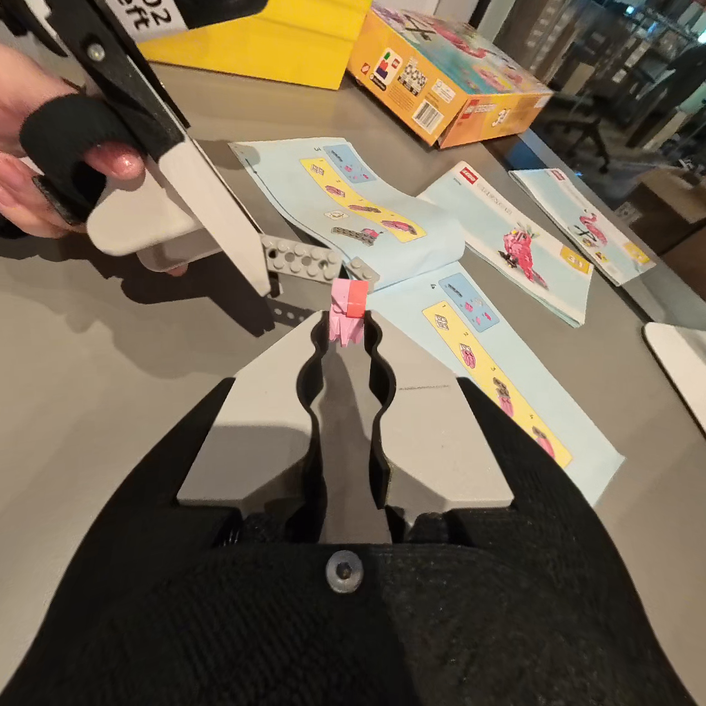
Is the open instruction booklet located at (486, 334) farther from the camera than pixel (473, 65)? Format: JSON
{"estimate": false}
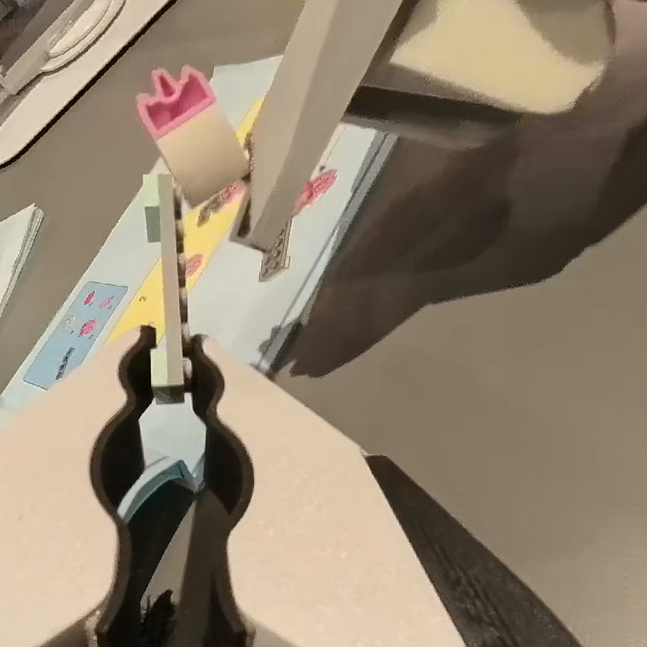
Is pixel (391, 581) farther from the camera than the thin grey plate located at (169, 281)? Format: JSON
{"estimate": false}
